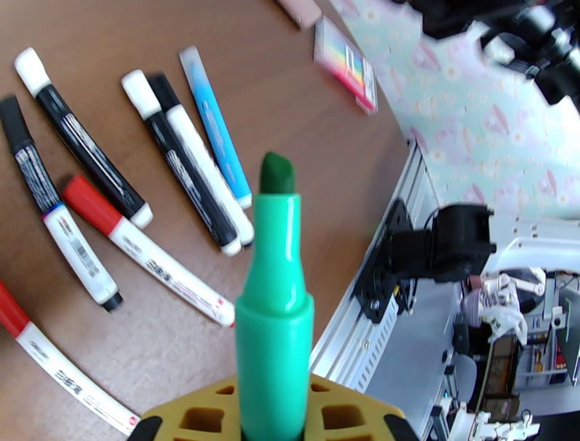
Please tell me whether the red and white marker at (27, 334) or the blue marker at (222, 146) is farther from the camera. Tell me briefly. The blue marker is more distant.
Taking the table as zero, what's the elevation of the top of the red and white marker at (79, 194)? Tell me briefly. It reaches 1.6 centimeters.
